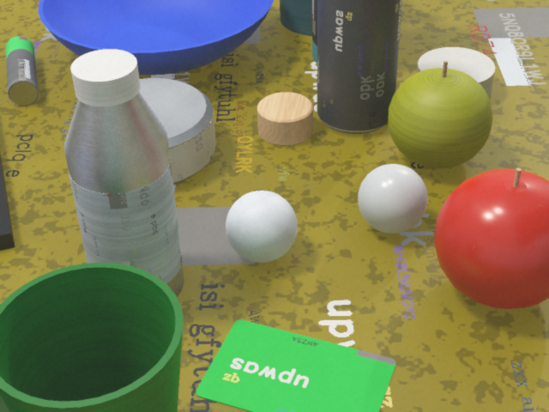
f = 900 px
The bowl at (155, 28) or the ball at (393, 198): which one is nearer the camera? the ball
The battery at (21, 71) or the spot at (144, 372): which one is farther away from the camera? the battery at (21, 71)
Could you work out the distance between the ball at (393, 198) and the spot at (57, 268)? approximately 192 mm
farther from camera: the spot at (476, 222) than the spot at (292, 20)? no
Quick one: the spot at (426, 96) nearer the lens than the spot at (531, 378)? no
